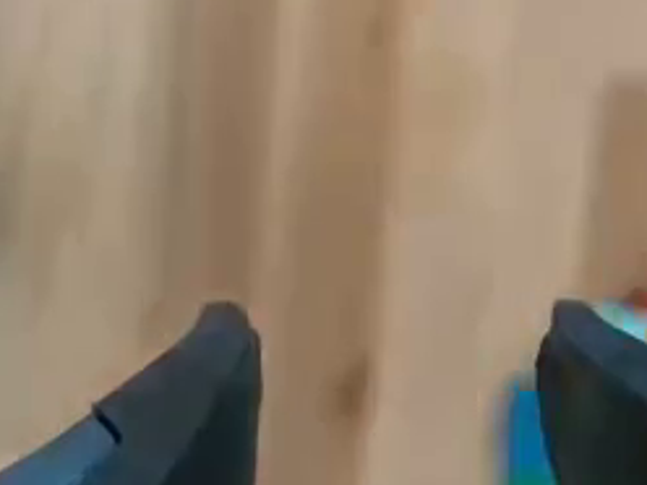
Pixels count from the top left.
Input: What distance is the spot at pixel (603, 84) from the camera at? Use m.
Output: 0.326 m
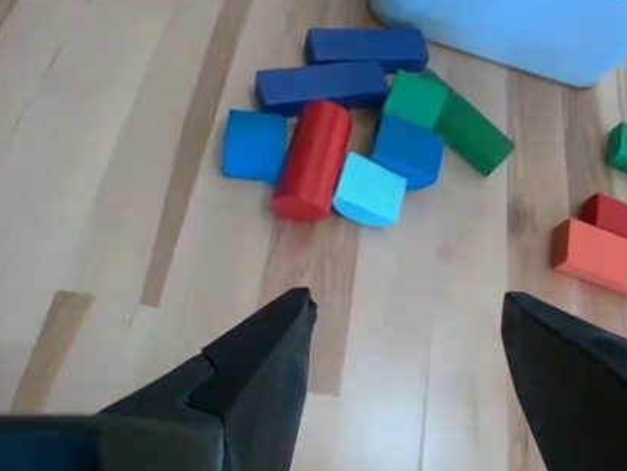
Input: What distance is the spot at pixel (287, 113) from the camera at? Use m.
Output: 0.288 m
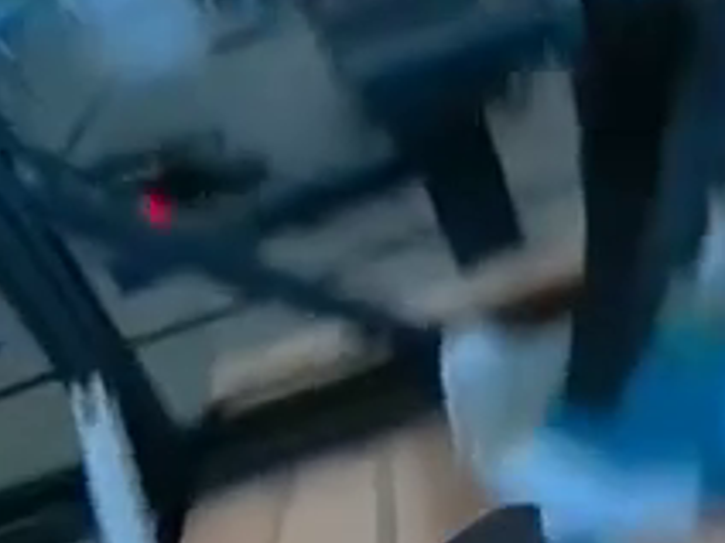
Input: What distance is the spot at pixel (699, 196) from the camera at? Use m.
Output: 0.198 m
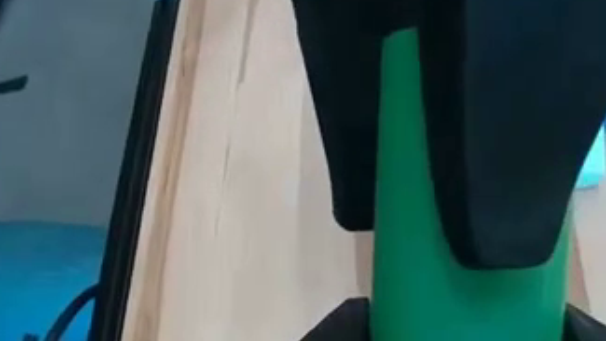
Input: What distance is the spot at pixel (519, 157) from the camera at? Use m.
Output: 0.070 m
